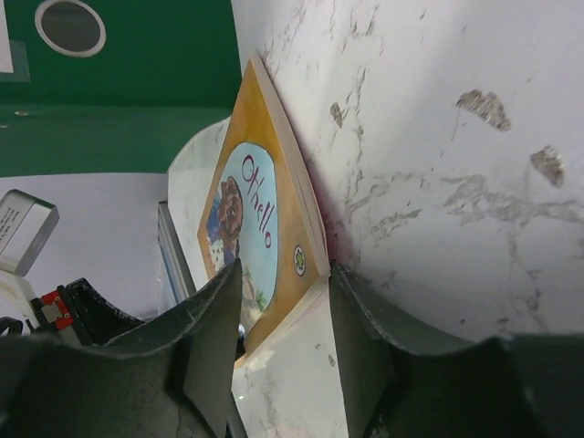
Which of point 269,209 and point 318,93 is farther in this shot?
point 269,209

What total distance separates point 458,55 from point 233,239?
0.586 feet

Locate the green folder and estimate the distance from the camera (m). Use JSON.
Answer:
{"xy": [137, 82], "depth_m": 0.190}

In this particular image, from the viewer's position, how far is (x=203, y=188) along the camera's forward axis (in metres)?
0.325

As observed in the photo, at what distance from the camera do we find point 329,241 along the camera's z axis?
15.6cm

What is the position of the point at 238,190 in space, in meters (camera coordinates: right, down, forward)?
(-0.032, -0.018, 0.221)

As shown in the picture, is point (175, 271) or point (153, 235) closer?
point (175, 271)

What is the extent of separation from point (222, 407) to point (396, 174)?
0.285 ft

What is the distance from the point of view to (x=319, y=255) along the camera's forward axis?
0.485 ft

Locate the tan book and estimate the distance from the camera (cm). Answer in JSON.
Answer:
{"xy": [255, 228], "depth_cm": 20.3}

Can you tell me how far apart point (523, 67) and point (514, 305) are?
5.6 cm

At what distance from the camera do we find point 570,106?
7.3cm

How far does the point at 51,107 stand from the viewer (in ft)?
0.586

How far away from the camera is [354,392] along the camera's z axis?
88mm

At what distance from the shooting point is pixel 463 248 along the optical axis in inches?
3.89

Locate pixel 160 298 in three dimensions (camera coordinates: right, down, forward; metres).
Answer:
(-0.244, 0.148, 0.668)

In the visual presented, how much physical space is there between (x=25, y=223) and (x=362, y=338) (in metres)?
0.203

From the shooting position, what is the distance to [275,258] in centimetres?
18.4

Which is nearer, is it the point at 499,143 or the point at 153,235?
the point at 499,143
